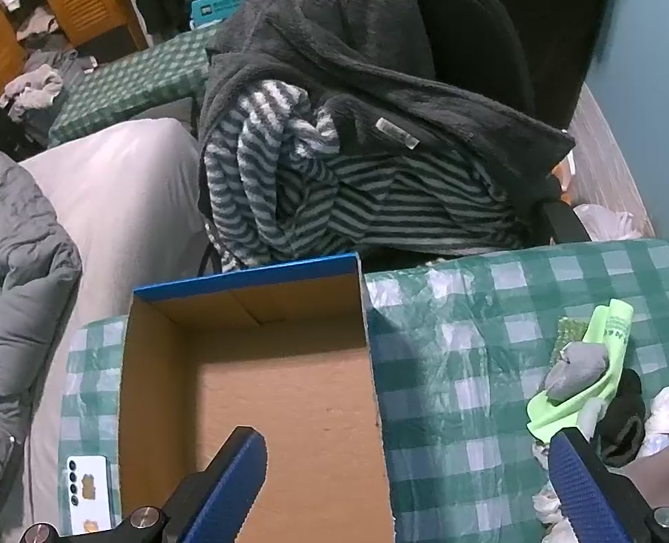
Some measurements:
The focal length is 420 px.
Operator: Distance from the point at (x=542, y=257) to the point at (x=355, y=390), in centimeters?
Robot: 24.9 cm
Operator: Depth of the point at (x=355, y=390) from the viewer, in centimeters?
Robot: 39.4 cm
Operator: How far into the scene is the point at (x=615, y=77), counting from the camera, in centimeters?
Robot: 77.3 cm
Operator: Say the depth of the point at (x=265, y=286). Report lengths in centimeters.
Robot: 37.6 cm
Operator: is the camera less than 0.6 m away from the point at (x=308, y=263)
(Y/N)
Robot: Y
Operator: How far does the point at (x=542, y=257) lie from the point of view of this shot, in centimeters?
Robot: 42.3 cm
